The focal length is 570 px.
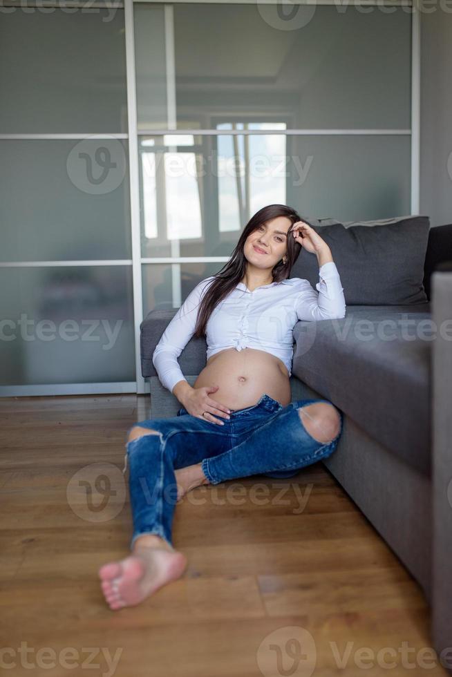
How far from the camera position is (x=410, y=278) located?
2432mm

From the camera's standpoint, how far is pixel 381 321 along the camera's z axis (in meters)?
1.74

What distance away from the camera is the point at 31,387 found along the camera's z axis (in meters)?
3.27

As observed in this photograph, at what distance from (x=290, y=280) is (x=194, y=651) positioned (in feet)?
4.18

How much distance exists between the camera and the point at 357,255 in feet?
7.96

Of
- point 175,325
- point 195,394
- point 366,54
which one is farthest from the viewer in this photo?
point 366,54

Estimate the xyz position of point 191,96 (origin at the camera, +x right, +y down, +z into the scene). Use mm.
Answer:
(-197, -1368, 3207)

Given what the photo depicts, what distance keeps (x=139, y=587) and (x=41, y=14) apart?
3.15 meters

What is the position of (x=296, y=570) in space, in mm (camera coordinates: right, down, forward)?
(152, 498, 1217)

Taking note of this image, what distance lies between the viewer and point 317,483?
1.73 meters

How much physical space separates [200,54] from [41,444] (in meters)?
2.29

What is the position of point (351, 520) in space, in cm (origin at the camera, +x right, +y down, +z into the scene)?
(32, 47, 146)

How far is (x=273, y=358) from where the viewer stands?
5.87 feet

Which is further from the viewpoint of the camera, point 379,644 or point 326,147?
point 326,147

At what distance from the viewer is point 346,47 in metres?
3.22

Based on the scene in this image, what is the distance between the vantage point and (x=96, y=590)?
116 centimetres

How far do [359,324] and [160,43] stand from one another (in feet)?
7.61

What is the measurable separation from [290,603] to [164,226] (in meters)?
2.50

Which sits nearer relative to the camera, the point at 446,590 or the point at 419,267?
the point at 446,590

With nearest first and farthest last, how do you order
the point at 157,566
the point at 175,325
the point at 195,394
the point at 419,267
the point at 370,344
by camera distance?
1. the point at 157,566
2. the point at 370,344
3. the point at 195,394
4. the point at 175,325
5. the point at 419,267

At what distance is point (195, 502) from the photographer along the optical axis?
63.0 inches

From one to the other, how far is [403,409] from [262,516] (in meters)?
0.61

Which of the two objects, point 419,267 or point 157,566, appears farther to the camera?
point 419,267
